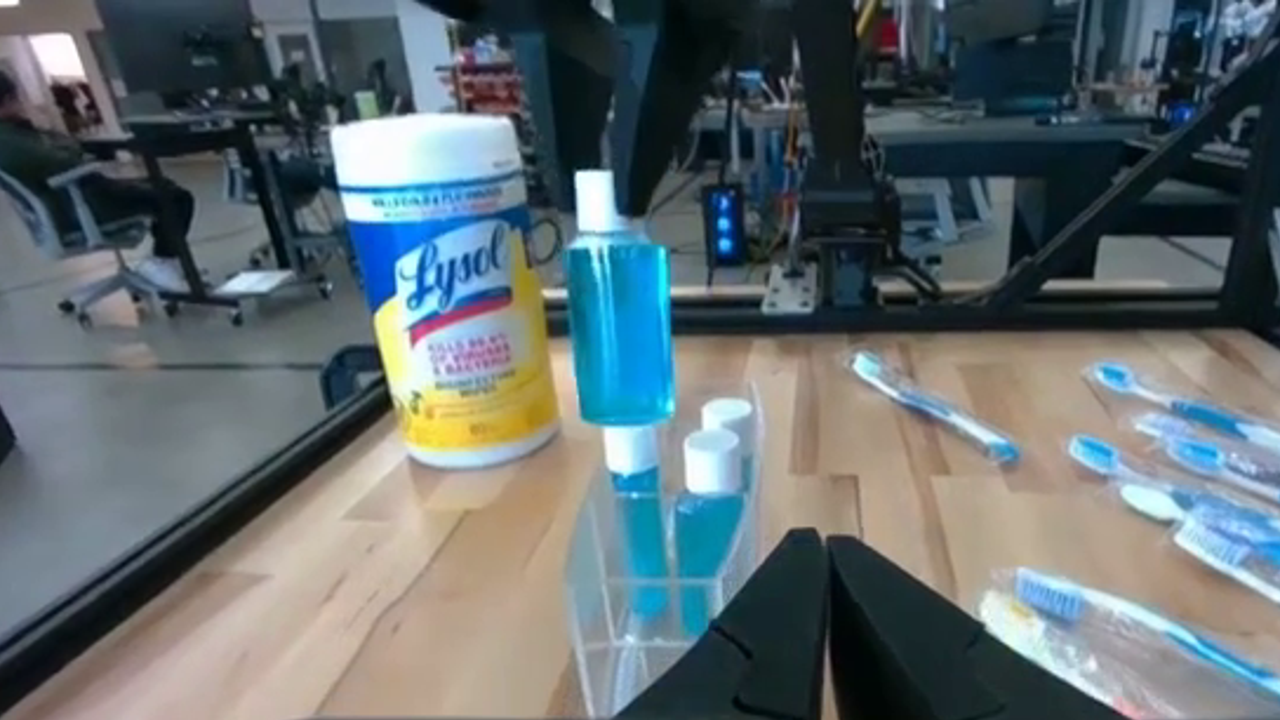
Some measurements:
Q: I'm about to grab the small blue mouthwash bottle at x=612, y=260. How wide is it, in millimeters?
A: ~35 millimeters
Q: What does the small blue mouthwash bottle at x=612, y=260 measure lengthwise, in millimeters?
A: ~85 millimeters
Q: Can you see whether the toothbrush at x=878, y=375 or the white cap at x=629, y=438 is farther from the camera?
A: The toothbrush
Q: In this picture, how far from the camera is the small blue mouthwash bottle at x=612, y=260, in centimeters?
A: ~25.3 centimeters
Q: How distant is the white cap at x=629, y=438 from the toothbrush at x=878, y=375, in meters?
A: ~0.345 meters
